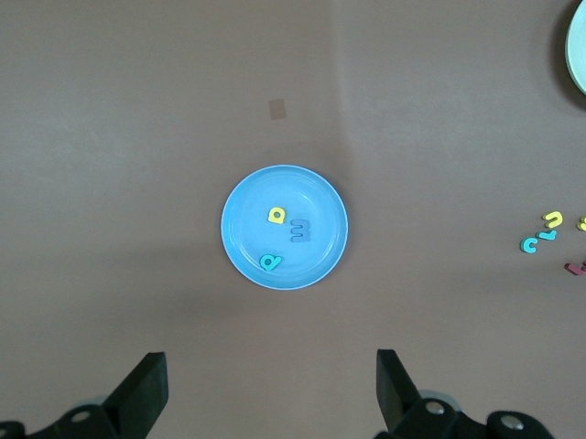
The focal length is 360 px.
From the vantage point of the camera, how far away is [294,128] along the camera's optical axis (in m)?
0.556

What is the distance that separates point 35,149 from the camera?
56.8cm

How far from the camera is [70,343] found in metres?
0.613

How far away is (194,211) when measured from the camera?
1.893 feet

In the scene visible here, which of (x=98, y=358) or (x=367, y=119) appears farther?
(x=98, y=358)

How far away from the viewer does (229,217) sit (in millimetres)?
561

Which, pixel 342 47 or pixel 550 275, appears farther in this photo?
pixel 550 275

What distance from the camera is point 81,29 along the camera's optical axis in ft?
1.776

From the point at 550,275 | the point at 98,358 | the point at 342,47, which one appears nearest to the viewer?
the point at 342,47

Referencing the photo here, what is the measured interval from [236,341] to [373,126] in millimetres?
420

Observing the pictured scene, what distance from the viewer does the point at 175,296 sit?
0.597 m

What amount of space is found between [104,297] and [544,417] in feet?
2.570

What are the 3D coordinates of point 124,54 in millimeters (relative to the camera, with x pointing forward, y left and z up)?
(545, 265, 263)

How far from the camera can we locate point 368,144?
557 millimetres

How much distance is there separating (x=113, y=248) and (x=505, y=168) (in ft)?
2.133

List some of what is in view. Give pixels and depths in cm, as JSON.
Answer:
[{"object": "blue plate", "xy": [323, 196], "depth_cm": 56.3}]

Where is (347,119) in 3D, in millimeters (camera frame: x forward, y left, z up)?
(552, -80, 162)

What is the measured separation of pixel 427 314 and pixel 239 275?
1.049 ft
